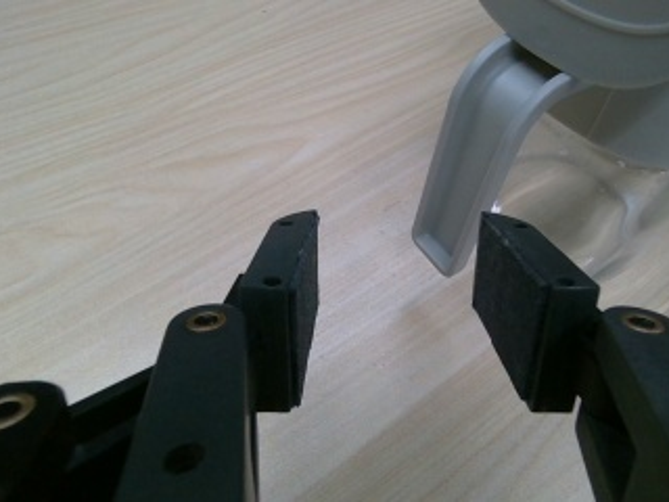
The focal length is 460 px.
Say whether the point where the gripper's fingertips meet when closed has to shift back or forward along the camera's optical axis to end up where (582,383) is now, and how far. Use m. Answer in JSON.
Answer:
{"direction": "back", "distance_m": 0.036}

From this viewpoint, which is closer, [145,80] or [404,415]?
[404,415]

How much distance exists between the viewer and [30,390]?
0.065 meters

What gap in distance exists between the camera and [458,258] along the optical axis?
143 millimetres

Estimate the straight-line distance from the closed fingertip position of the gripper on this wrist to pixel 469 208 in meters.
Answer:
0.034

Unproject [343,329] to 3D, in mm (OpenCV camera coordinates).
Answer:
(4, 28, 165)

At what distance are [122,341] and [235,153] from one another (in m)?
0.101

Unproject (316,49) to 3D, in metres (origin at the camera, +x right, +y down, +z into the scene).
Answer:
(-0.010, -0.123, 0.277)

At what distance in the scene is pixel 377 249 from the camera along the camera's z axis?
18.6cm

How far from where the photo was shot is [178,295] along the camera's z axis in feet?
0.573

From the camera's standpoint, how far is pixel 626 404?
0.060 meters

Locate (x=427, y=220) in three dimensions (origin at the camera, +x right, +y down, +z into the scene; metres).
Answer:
(0.031, -0.010, 0.148)

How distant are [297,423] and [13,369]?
98 mm

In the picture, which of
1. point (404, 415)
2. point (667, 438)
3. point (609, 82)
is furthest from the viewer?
point (404, 415)

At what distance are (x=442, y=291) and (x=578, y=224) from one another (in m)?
0.074

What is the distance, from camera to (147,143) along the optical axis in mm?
226

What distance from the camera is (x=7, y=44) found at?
27.8cm

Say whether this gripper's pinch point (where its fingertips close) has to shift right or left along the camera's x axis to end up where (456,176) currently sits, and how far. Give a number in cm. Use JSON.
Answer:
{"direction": "right", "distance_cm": 1.8}

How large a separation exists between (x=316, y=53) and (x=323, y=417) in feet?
0.702

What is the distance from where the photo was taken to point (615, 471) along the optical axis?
0.064 meters

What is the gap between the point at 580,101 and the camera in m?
0.114

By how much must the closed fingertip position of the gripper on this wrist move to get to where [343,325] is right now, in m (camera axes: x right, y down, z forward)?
(-0.014, 0.020, 0.054)

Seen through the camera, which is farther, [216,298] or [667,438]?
[216,298]

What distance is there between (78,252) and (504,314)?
167mm

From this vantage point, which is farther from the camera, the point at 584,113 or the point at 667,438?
the point at 584,113

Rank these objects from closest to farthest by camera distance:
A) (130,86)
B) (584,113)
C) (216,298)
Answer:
(584,113), (216,298), (130,86)

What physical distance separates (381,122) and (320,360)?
0.133 meters
